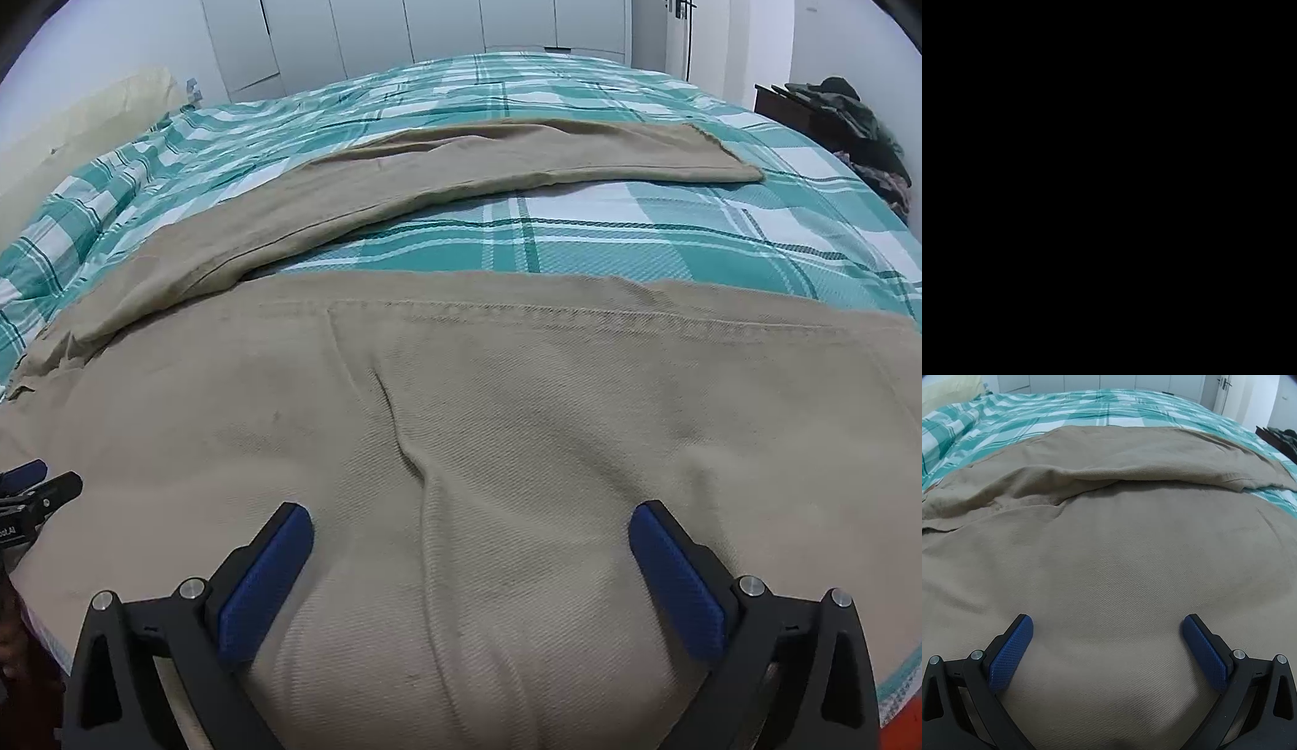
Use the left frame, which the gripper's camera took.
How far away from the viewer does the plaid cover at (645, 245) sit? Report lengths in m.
0.175 metres
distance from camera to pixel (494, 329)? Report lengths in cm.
14.6 centimetres
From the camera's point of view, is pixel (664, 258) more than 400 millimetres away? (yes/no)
no
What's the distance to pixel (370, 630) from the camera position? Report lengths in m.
0.081 metres
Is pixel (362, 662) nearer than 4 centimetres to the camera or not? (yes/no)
no
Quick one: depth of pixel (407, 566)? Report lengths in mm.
93 millimetres
